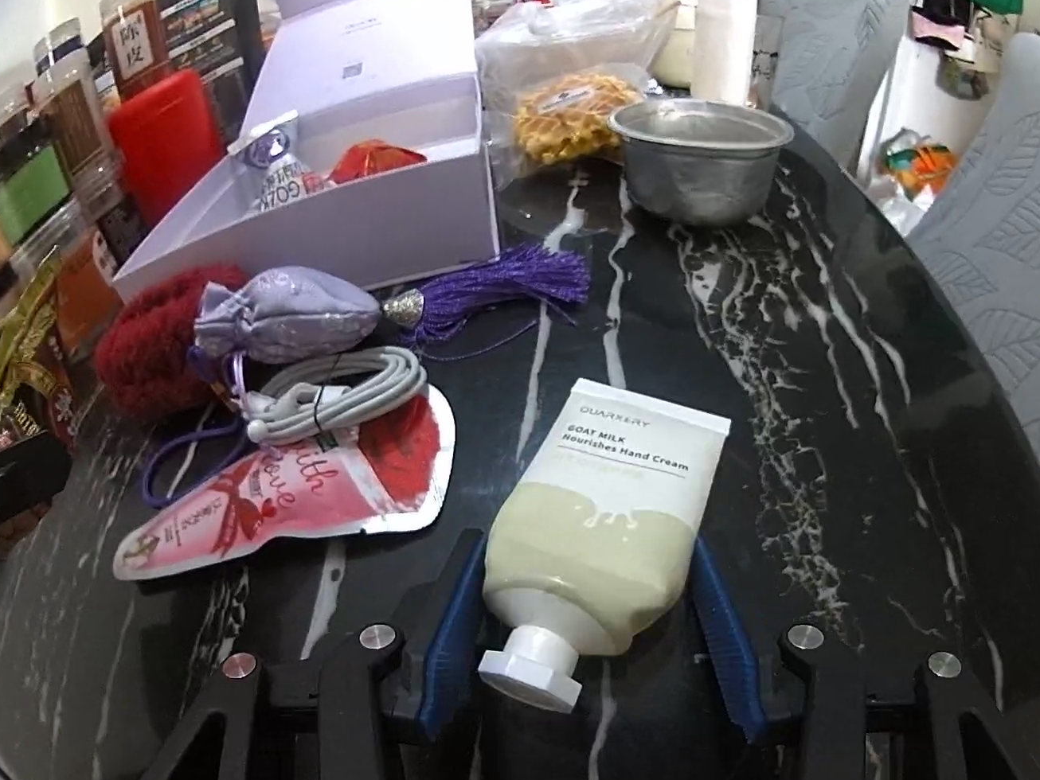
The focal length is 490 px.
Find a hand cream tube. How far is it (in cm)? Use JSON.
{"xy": [591, 541], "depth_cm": 10.8}
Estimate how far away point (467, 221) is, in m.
0.208
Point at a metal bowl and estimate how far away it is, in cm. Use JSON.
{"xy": [697, 160], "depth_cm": 19.9}
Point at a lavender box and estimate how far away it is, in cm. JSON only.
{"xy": [373, 45], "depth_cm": 32.2}
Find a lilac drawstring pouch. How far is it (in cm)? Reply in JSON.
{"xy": [290, 314], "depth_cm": 14.6}
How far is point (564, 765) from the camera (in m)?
0.096
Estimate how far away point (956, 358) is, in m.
0.180
